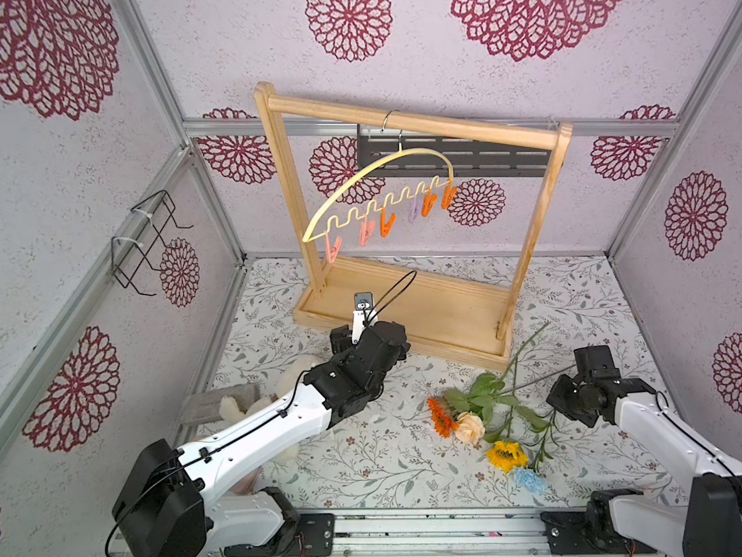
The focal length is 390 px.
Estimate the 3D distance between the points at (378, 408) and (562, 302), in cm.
60.3
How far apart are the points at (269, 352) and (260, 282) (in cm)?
25.3
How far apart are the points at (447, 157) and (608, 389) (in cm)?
54.9
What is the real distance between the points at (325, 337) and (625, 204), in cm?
93.7
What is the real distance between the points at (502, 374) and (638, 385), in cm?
37.1
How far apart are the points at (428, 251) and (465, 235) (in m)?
0.135
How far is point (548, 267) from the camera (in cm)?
121.5
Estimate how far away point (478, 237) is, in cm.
125.1
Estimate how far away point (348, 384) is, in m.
0.573
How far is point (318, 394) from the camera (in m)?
0.545
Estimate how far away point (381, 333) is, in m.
0.597
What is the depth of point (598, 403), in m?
0.640
